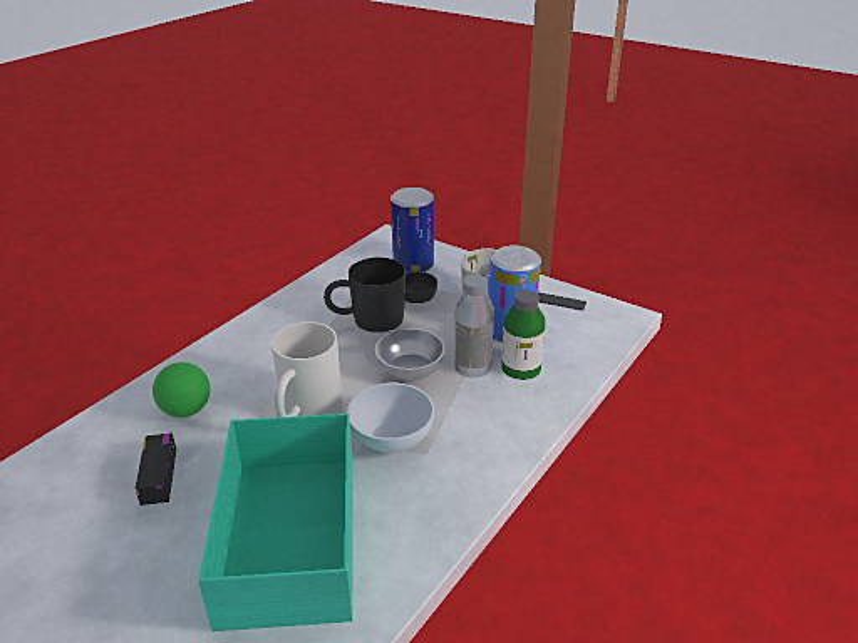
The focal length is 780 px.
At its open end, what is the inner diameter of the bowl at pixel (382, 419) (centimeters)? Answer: 9.4 cm
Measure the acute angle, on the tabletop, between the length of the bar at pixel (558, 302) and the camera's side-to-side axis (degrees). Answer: 21 deg
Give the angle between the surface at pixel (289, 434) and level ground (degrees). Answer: 90 deg
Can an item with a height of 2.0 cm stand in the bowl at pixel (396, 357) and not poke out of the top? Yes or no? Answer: yes
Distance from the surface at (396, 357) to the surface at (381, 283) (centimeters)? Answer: 14.5 cm
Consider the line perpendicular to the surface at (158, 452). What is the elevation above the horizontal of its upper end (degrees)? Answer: 89 deg
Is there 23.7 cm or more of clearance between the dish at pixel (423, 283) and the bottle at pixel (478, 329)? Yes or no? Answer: no
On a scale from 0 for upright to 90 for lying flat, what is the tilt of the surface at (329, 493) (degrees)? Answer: 90 deg
